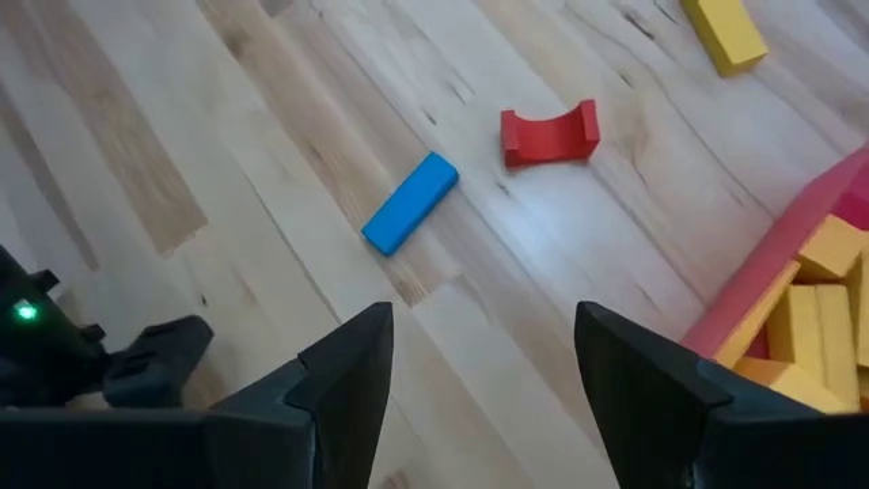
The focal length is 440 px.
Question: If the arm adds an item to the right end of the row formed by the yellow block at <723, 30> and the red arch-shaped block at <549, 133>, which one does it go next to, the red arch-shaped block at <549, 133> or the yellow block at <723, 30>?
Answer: the yellow block

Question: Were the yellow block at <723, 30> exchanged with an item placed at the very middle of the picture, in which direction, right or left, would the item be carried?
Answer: right

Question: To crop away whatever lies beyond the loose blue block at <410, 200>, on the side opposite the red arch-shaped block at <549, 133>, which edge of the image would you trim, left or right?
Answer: left

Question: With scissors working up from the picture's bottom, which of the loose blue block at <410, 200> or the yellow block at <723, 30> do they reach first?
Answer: the loose blue block

